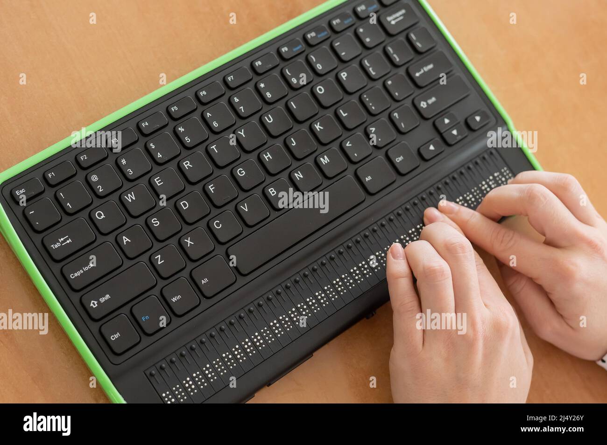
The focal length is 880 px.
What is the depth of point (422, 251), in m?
0.477
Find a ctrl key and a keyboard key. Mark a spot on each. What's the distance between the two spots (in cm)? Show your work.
Ctrl key: at (120, 334), depth ≈ 45.3 cm
Keyboard key: at (117, 291), depth ≈ 45.5 cm
Gap across the image ≈ 2.2 cm
Depth gap = 45.5 - 45.3 = 0.2 cm
Distance = √(gap across the image² + depth gap²) = √(2.2² + 0.2²) = 2.2 cm
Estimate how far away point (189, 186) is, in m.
0.473
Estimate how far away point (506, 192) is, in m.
0.495
